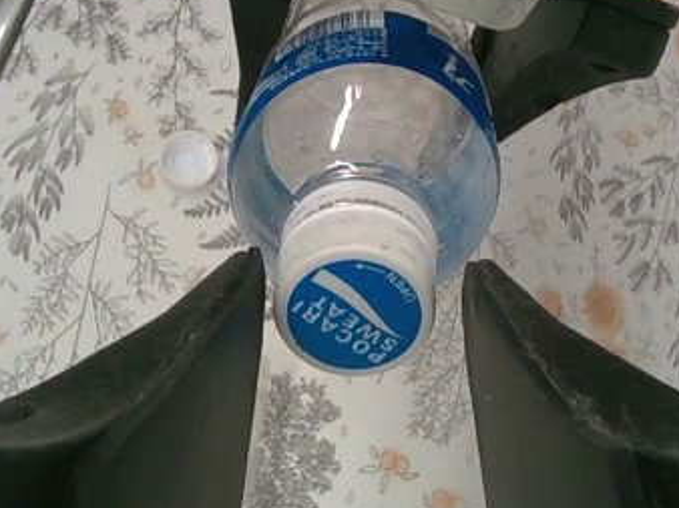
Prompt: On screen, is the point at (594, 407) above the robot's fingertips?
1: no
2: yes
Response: 1

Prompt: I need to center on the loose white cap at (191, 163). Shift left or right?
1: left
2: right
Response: 1

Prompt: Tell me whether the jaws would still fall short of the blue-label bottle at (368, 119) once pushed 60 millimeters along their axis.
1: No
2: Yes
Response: 1

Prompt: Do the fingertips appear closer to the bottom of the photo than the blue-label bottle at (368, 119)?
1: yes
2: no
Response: 1

